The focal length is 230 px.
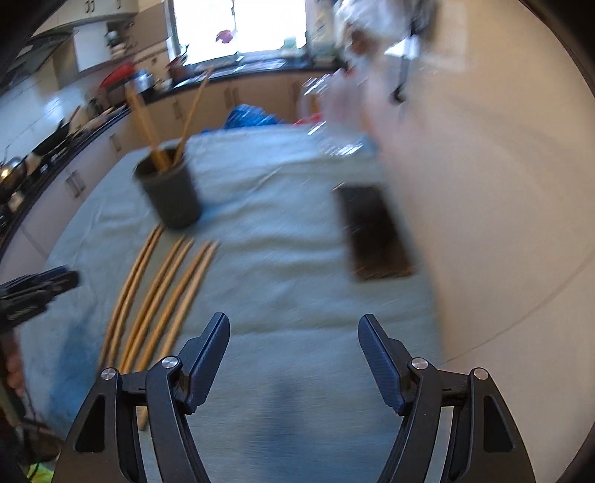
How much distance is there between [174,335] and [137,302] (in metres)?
0.076

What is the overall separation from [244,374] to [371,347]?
0.448 ft

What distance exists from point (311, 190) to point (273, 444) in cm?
32.7

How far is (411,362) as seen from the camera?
72 millimetres

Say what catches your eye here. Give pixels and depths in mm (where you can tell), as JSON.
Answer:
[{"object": "glass mug", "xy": [335, 119]}, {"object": "tiled wall", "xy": [37, 114]}, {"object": "dark cup", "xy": [171, 193], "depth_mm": 251}, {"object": "dark flat slab", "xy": [372, 230], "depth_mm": 273}]

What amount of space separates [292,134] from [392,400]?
0.524 meters

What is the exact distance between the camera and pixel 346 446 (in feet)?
0.458

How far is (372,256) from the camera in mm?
251

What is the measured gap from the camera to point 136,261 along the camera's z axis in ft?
0.868

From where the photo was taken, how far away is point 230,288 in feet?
0.793

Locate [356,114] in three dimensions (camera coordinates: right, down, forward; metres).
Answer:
(0.115, -0.259, 0.346)

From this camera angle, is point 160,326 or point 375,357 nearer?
point 375,357

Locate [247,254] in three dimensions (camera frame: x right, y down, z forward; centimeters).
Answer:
(-5.5, -0.2, 26.8)

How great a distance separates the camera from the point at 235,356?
196 millimetres

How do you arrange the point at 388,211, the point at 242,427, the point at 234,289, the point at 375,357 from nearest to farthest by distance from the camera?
the point at 375,357 < the point at 242,427 < the point at 234,289 < the point at 388,211

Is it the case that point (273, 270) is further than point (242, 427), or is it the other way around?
point (273, 270)

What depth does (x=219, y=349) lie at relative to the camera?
0.319 ft

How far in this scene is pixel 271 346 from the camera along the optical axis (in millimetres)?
202
